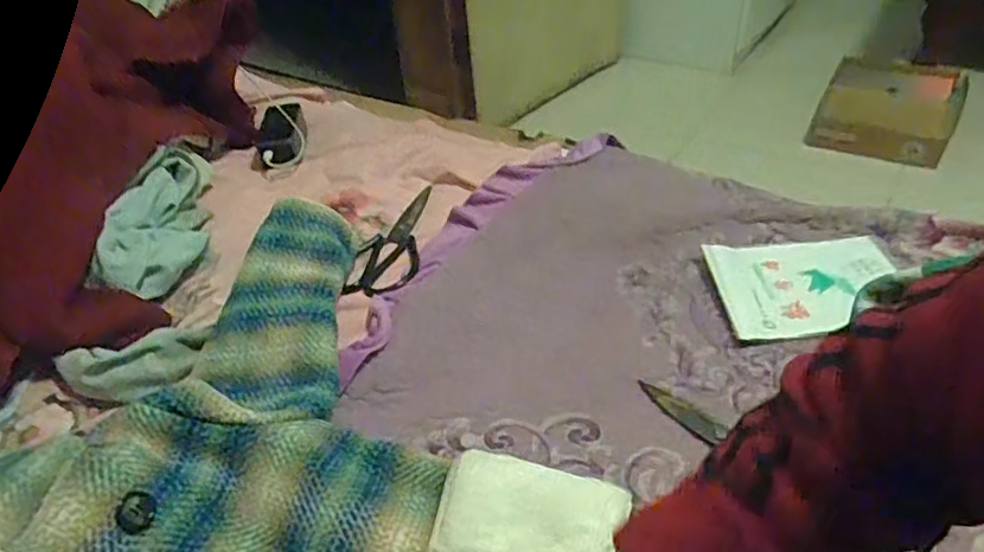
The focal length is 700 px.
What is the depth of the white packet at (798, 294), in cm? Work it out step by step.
Endpoints: (711, 278), (896, 267)
True span ~ 18.9 cm
Apparent span = sqrt((896 - 711)**2 + (278 - 267)**2) = 185 px
Distance = focal length * true span / apparent span = 700 * 18.9 / 185 = 71.5 cm
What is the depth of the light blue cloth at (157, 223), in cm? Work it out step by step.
Endpoints: (182, 145), (138, 297)
True span ~ 19.2 cm
Apparent span = sqrt((182 - 138)**2 + (297 - 145)**2) = 158 px
Distance = focal length * true span / apparent span = 700 * 19.2 / 158 = 85.1 cm
